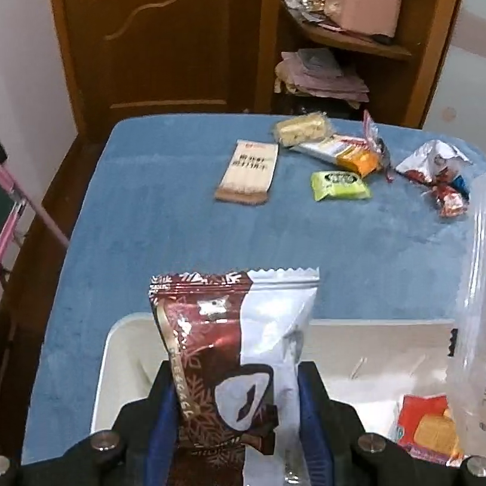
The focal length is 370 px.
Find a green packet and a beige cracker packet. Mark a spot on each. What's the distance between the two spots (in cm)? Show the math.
Green packet: pixel (326, 183), depth ~ 44.0 cm
Beige cracker packet: pixel (246, 181), depth ~ 43.7 cm
Offset in the image plane ~ 10.0 cm
Depth offset = 44.0 - 43.7 = 0.3 cm
Total distance = sqrt(offset in the image plane**2 + depth offset**2) = sqrt(10.0**2 + 0.3**2) = 10.0 cm
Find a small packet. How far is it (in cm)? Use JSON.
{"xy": [312, 127], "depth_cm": 46.9}
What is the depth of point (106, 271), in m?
0.37
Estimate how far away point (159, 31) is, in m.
1.23
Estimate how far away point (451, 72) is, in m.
0.77
